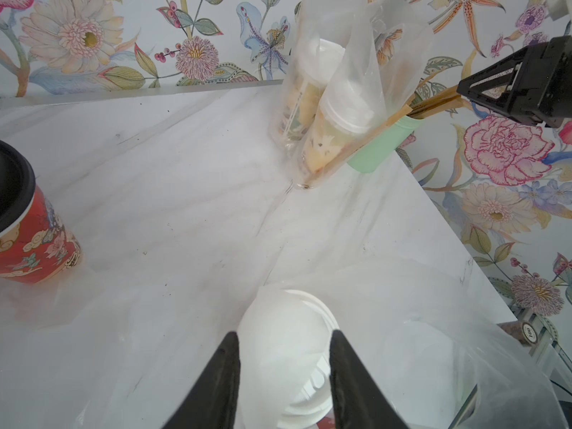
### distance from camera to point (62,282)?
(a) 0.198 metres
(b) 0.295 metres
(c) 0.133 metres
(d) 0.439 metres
(b)

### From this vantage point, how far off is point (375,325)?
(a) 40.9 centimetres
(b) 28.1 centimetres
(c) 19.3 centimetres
(a)

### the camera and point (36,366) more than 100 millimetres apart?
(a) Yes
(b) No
(a)

